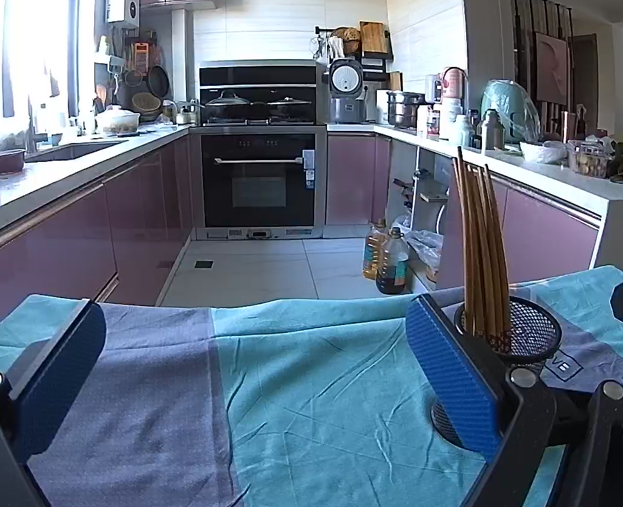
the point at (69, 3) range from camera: 1.53 metres
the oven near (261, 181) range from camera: 2.40 metres
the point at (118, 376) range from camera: 0.29 metres
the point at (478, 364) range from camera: 0.09 metres
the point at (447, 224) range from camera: 1.52 metres
